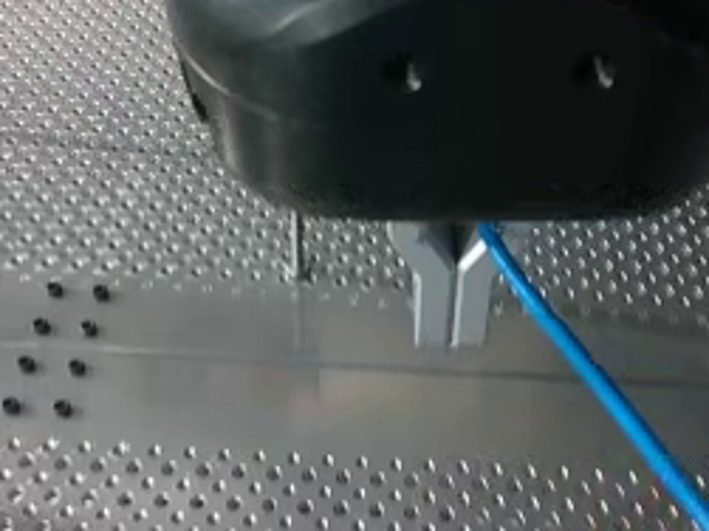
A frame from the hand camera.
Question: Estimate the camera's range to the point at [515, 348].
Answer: Estimated at 56.2 cm.

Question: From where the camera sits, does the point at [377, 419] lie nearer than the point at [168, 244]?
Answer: yes

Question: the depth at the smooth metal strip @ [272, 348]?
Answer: It's 55.6 cm away.

